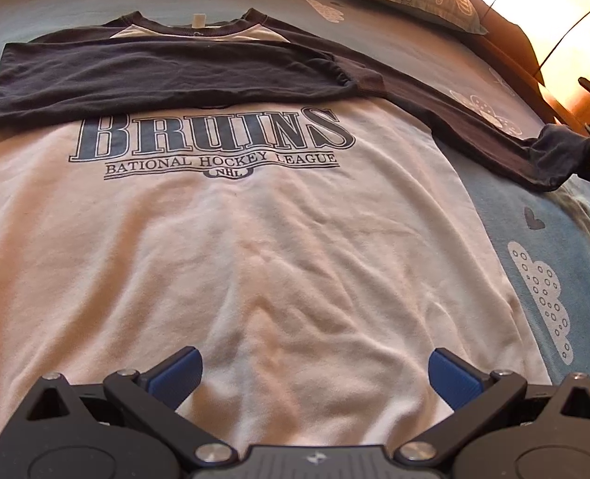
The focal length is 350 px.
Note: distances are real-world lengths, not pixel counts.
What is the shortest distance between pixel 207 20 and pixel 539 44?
2.649ft

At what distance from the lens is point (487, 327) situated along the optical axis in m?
0.217

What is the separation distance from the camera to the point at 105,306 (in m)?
0.156

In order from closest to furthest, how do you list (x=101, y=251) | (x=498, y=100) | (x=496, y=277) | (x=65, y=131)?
(x=101, y=251) < (x=65, y=131) < (x=496, y=277) < (x=498, y=100)

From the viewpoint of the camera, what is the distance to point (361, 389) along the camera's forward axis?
0.549 ft

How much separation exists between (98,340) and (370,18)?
0.763 metres

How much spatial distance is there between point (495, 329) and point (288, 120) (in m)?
0.235

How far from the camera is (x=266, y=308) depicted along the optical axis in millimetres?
177

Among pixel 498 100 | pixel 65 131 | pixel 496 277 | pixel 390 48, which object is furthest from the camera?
pixel 498 100

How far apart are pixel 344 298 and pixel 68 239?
165 millimetres

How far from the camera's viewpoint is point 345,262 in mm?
216

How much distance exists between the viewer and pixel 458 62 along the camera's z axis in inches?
26.04

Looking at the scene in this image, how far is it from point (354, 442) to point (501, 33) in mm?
1052

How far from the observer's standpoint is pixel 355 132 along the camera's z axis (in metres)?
0.305

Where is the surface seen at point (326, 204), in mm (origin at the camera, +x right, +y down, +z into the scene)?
(21, -24, 240)

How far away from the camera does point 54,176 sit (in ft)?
0.618

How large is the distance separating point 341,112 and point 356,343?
228 mm

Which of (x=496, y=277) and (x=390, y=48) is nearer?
(x=496, y=277)

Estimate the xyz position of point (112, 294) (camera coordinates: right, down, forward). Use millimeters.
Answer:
(-95, 27, 161)

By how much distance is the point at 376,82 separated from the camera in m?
0.351

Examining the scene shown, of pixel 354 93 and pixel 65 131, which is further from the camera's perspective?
pixel 354 93

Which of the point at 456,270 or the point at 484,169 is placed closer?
the point at 456,270

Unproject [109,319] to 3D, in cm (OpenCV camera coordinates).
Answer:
(-9.3, 3.8, 15.3)
